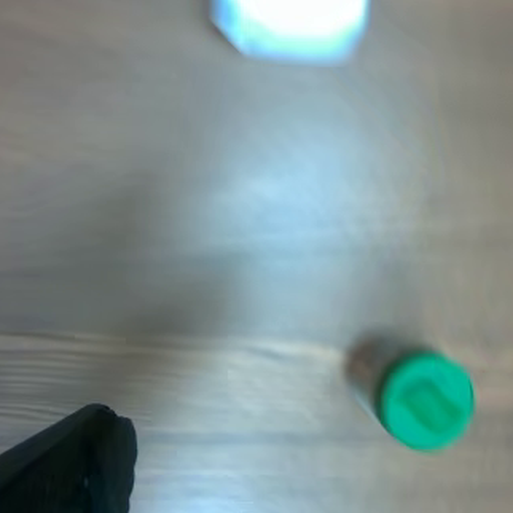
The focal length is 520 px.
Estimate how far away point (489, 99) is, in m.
0.45
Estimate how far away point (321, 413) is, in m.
0.42
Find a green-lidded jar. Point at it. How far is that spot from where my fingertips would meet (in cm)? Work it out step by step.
Where the fingertips would meet: at (327, 436), depth ≈ 9.5 cm
Green-lidded jar: at (413, 387), depth ≈ 34.9 cm
Ahead = object depth - fingertip depth = 34.9 - 9.5 = 25.4 cm
Right of the fingertips ≈ 5.6 cm
Down from the fingertips ≈ 5.7 cm
Distance = sqrt(ahead^2 + right^2 + down^2) = sqrt(25.4^2 + 5.6^2 + 5.7^2) = 26.6 cm
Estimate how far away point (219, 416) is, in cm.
39.9
